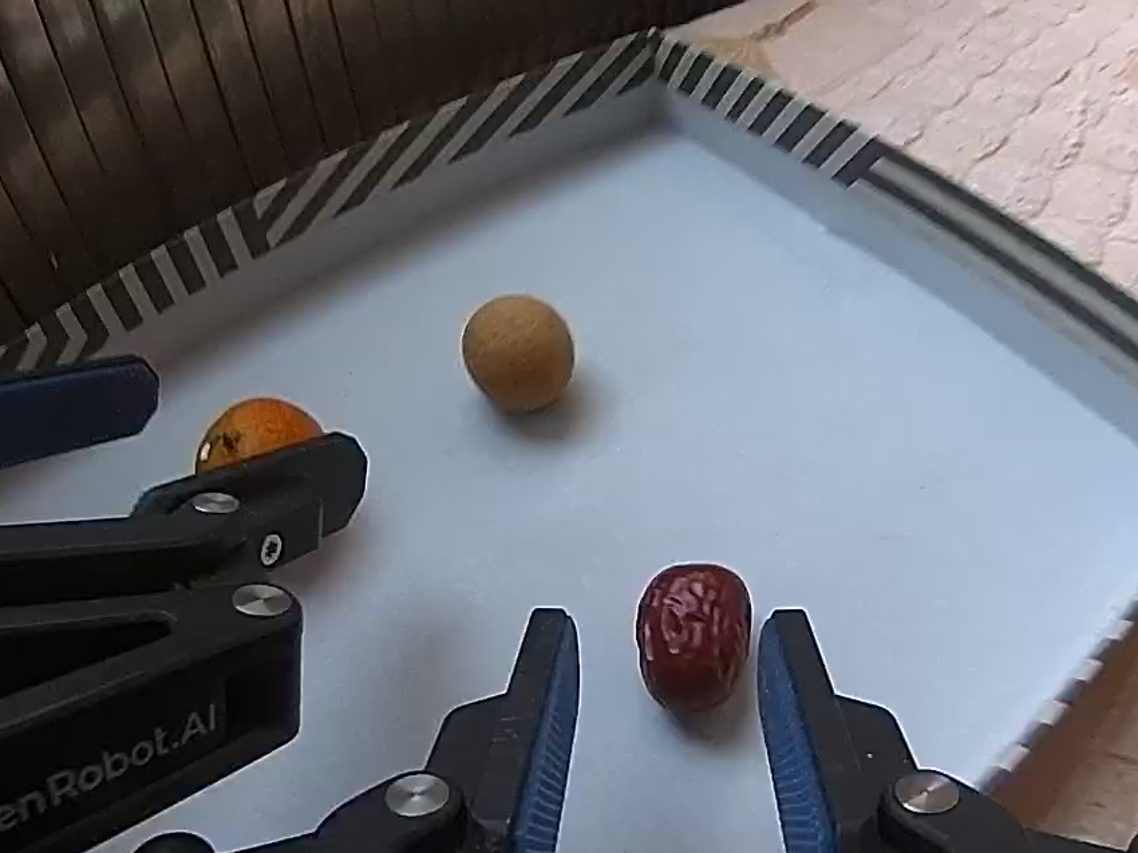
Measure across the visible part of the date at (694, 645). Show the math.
Actual size ≈ 3.0 cm
Endpoints: (694, 563), (694, 723)
Size in the image = 723 − 563 = 160 px
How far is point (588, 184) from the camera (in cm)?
26.1
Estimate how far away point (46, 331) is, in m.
0.184
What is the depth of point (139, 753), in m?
0.067
